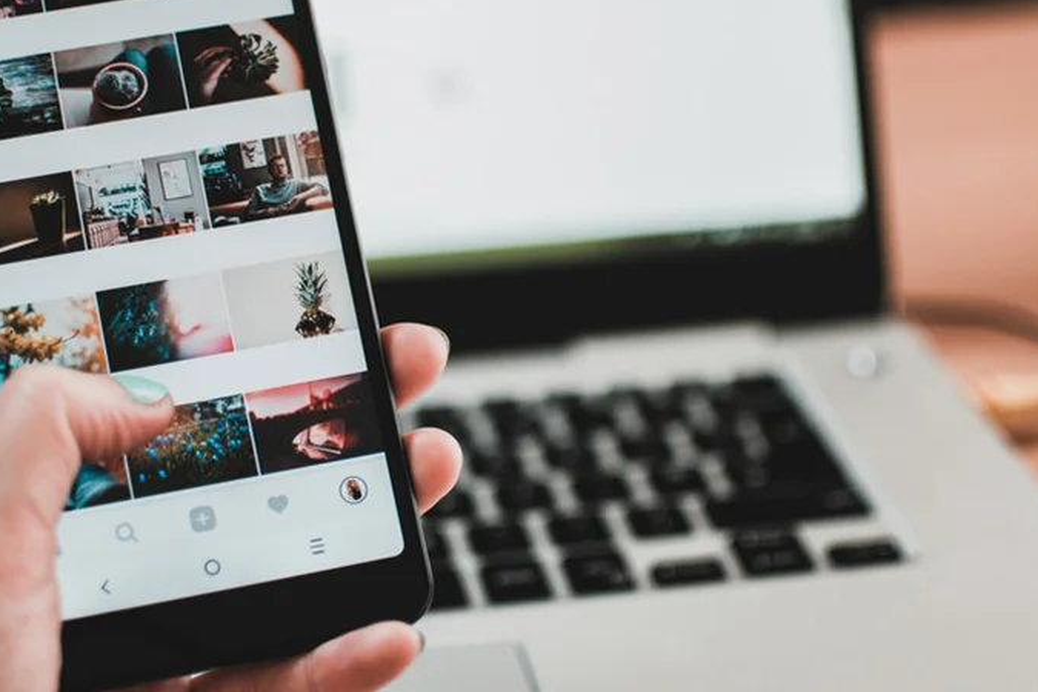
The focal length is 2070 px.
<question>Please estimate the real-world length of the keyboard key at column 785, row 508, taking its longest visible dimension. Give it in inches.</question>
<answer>1.4 inches</answer>
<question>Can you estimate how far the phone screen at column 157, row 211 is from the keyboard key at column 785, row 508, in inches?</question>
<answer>6.3 inches</answer>
